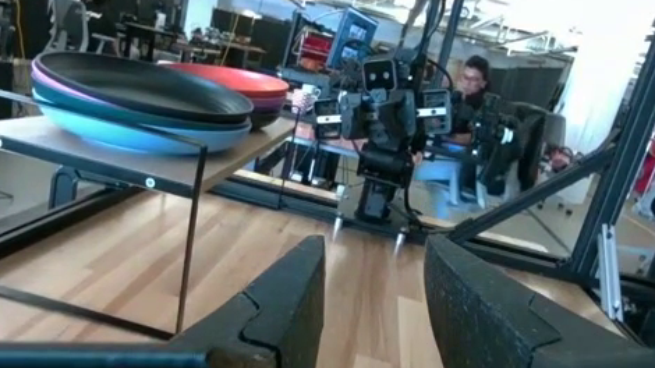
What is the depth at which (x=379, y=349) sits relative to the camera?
1.484 feet

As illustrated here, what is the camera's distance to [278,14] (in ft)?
14.871

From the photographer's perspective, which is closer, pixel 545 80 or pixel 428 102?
pixel 428 102

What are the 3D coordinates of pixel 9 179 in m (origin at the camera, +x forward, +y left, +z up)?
(2.921, 2.038, 0.032)

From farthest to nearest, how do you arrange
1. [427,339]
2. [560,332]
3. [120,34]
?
[120,34] → [427,339] → [560,332]

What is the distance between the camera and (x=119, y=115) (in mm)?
350

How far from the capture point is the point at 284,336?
0.061m

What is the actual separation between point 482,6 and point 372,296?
429.9 centimetres

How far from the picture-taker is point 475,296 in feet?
0.249

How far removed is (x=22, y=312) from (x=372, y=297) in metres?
0.357

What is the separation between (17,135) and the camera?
0.367 m

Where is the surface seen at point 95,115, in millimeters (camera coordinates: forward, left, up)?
(349, 178, 53)

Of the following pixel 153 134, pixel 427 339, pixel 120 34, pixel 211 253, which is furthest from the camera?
pixel 120 34

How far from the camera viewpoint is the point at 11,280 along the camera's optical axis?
0.432m

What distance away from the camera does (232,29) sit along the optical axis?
457.5 centimetres

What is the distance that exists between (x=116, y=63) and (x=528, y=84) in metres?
4.361

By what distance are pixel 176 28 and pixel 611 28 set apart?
4.206 metres

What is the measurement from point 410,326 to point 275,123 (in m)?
0.355

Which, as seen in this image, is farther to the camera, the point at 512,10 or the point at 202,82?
the point at 512,10

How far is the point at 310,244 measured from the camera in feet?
0.324

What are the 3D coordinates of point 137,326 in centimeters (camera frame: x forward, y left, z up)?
(40.2, 16.8, -12.6)

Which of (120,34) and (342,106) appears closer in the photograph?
(342,106)

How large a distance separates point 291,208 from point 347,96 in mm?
267
